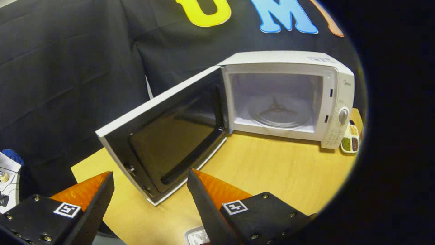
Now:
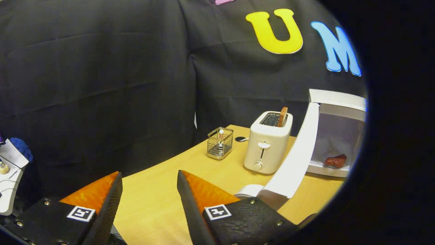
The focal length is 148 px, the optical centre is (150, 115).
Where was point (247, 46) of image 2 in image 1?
[179, 26]
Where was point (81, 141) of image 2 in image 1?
[56, 136]
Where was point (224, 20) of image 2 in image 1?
[157, 6]
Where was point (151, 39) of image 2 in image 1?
[93, 37]
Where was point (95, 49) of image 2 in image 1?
[48, 59]
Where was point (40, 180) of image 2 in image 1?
[35, 179]
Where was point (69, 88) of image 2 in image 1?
[36, 96]
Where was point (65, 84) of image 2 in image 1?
[32, 93]
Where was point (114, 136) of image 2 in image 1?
[81, 126]
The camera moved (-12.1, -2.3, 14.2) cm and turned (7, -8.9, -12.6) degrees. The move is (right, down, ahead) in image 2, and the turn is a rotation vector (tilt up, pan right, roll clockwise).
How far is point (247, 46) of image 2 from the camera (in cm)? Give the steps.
Match in image 1: (179, 26)
Lens distortion: too large to triangulate
Depth by eye ≈ 60.9 cm
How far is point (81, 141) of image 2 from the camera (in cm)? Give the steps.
Match in image 1: (56, 136)
Lens distortion: too large to triangulate
Depth by eye ≈ 67.1 cm
